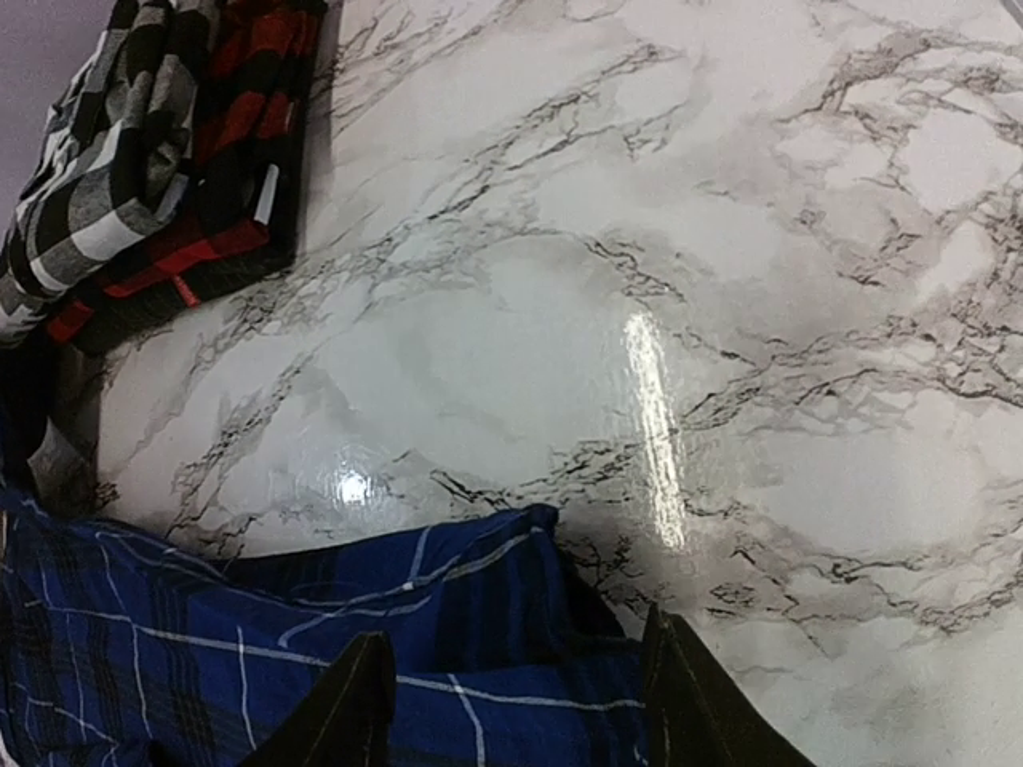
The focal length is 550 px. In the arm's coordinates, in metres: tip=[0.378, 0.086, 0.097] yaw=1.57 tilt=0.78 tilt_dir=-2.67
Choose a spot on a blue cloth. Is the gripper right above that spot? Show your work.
Blue cloth: at (136, 643)
Going straight down, the gripper lands at: (611, 587)
Error right in the picture ~ -0.291 m
Error up in the picture ~ -0.070 m
Picture right, in the arm's axes = (cos(yaw), sin(yaw)) = (cos(1.57), sin(1.57)) = (0.001, 1.000)
Picture up, in the arm's axes = (-sin(yaw), cos(yaw)) = (-1.000, 0.001)
Move = error right * picture right + error up * picture up = -0.291 * (0.001, 1.000) + (-0.070) * (-1.000, 0.001) = (0.070, -0.291) m
Goal = tip + move = (0.378, 0.086) + (0.070, -0.291) = (0.448, -0.205) m
Length of the move = sqrt(0.070**2 + (-0.291)**2) = 0.299 m
Lined up (within 0.02 m)? 0.299 >= 0.02, so no
